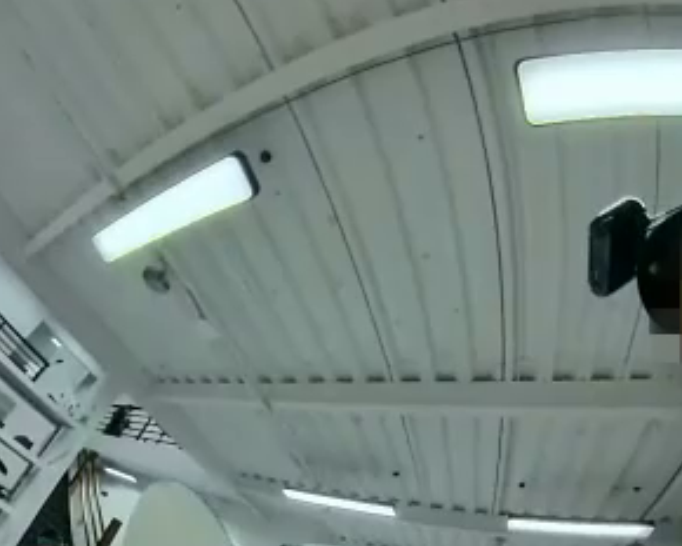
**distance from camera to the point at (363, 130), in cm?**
163.1 centimetres

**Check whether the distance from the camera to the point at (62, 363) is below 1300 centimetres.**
Yes

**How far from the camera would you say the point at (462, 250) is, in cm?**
184.5 centimetres

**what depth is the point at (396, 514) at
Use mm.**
2900 millimetres

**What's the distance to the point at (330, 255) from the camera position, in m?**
2.048 metres

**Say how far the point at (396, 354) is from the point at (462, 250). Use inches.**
33.7 inches

